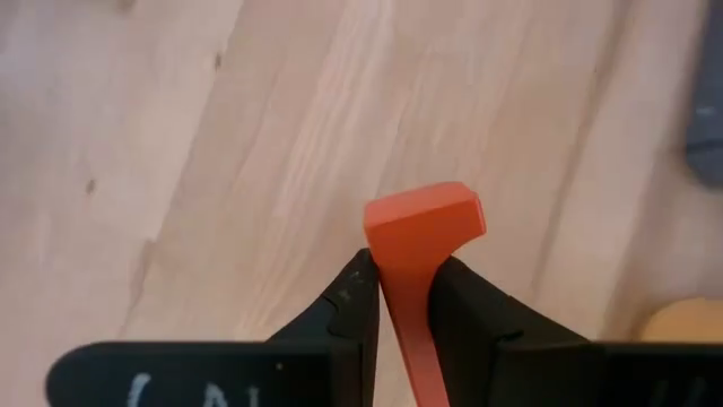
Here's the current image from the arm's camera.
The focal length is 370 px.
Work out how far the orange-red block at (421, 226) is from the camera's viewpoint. Roughly 8.8 centimeters.
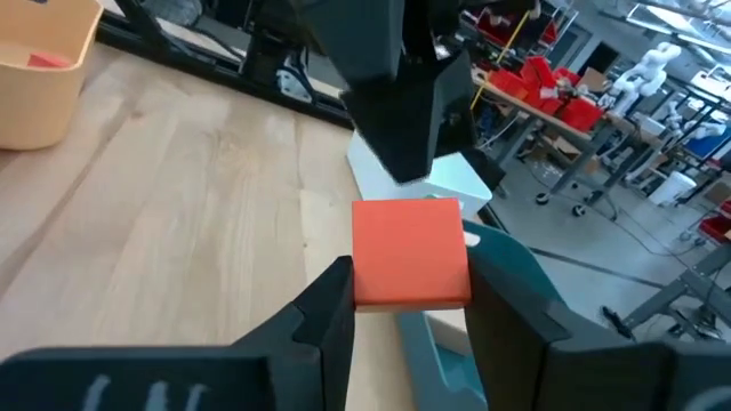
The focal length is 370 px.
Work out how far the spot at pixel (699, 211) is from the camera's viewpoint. Roughly 375.4 centimeters.
